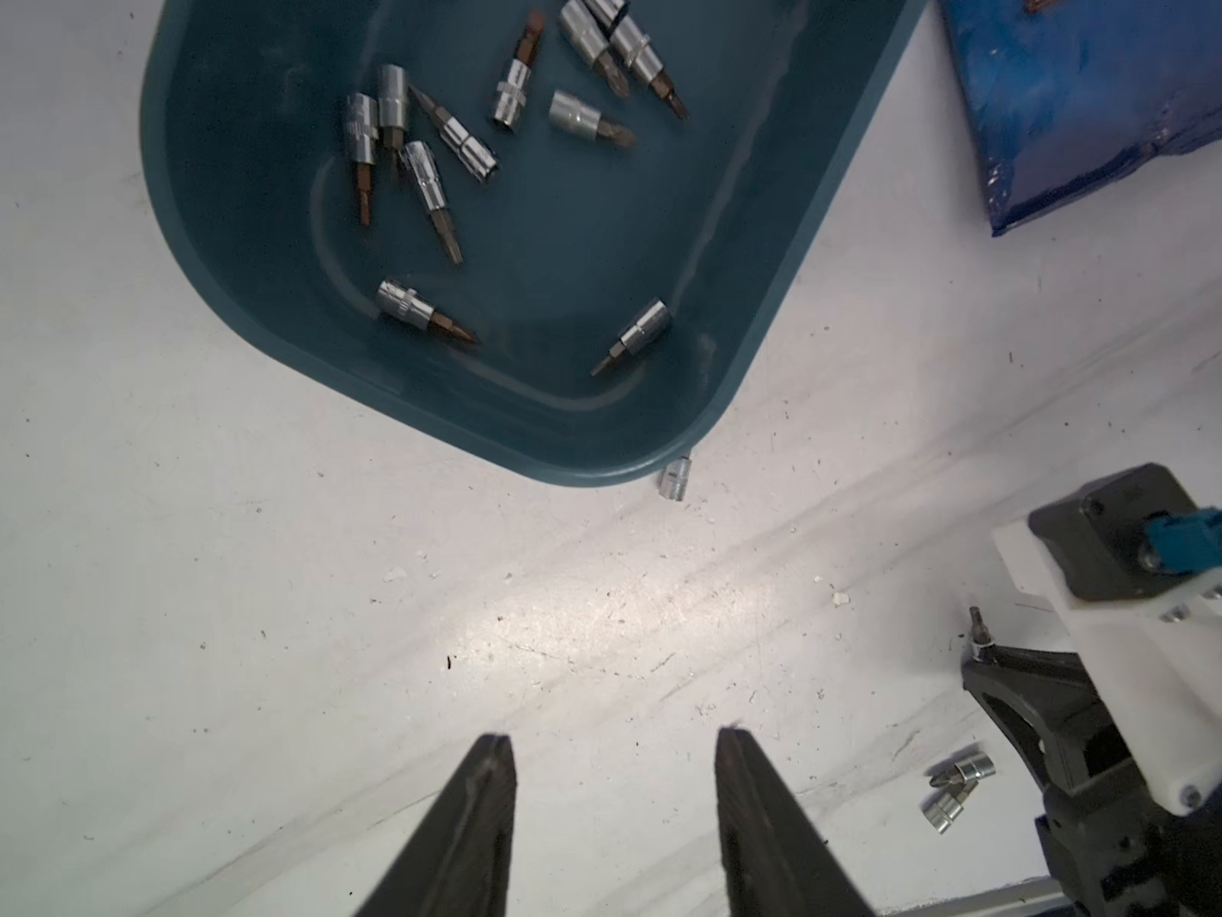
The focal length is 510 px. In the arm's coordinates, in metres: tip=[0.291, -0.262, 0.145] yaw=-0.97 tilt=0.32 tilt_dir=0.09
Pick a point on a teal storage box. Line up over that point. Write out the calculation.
Teal storage box: pixel (593, 227)
Where the gripper would land: (544, 523)
Error right in the picture ≈ 0.021 m
Error up in the picture ≈ 0.110 m
Picture right, in the arm's axes = (cos(yaw), sin(yaw)) = (cos(-0.97), sin(-0.97)) = (0.565, -0.825)
Picture up, in the arm's axes = (-sin(yaw), cos(yaw)) = (0.825, 0.565)
Move = error right * picture right + error up * picture up = 0.021 * (0.565, -0.825) + 0.110 * (0.825, 0.565) = (0.103, 0.045) m
Goal = tip + move = (0.291, -0.262) + (0.103, 0.045) = (0.394, -0.217) m
Length of the move = sqrt(0.103^2 + 0.045^2) = 0.112 m
Already lined up (within 0.02 m)? 0.112 >= 0.02, so no
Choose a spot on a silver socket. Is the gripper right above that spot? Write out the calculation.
Silver socket: pixel (399, 300)
Where the gripper would land: (544, 523)
Error right in the picture ≈ -0.051 m
Error up in the picture ≈ 0.085 m
Picture right, in the arm's axes = (cos(yaw), sin(yaw)) = (cos(-0.97), sin(-0.97)) = (0.565, -0.825)
Picture up, in the arm's axes = (-sin(yaw), cos(yaw)) = (0.825, 0.565)
Move = error right * picture right + error up * picture up = -0.051 * (0.565, -0.825) + 0.085 * (0.825, 0.565) = (0.041, 0.090) m
Goal = tip + move = (0.291, -0.262) + (0.041, 0.090) = (0.332, -0.172) m
Length of the move = sqrt(0.041^2 + 0.090^2) = 0.099 m
Lined up (within 0.02 m)? 0.099 >= 0.02, so no
